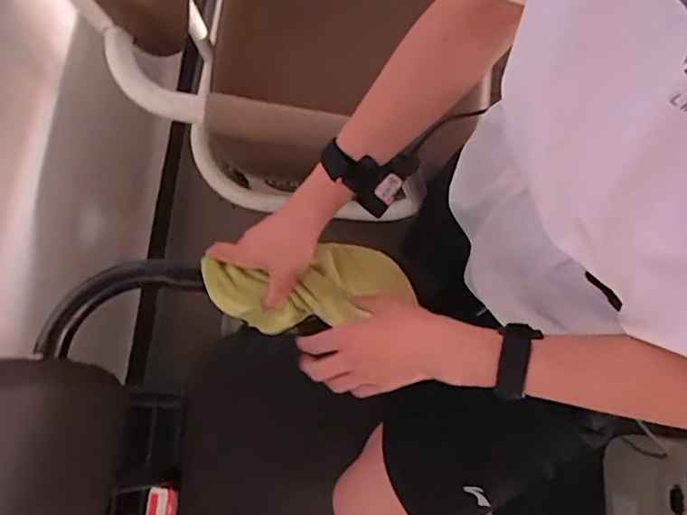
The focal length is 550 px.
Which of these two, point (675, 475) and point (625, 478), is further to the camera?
point (625, 478)

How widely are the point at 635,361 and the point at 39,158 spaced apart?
986mm

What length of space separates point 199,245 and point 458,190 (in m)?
0.947

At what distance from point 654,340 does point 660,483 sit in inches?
26.52

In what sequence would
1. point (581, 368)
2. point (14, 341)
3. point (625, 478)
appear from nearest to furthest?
1. point (581, 368)
2. point (14, 341)
3. point (625, 478)

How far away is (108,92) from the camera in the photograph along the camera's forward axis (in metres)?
1.129

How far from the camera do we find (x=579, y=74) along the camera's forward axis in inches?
13.79

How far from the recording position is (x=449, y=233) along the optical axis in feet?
2.623

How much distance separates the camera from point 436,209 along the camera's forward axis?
0.829m

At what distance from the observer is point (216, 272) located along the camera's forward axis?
23.89 inches

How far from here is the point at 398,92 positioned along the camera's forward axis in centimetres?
48.2

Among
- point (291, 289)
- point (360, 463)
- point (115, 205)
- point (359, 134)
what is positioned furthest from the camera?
point (115, 205)

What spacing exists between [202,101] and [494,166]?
1.170ft

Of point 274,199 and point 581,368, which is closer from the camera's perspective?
point 581,368

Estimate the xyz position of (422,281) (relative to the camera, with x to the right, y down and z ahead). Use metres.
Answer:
(0.112, 0.034, 0.769)

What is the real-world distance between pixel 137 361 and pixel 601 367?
4.045 feet

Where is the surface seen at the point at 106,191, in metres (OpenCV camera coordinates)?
(-0.545, -0.153, 1.251)

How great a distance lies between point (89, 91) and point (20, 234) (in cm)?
34.8

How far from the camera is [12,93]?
0.926 m

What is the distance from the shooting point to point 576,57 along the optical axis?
34.6cm

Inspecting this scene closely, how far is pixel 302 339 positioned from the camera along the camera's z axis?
0.558 m

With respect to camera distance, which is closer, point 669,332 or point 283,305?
point 669,332

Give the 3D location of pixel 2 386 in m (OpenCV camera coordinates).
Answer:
(-0.299, 0.113, 0.478)
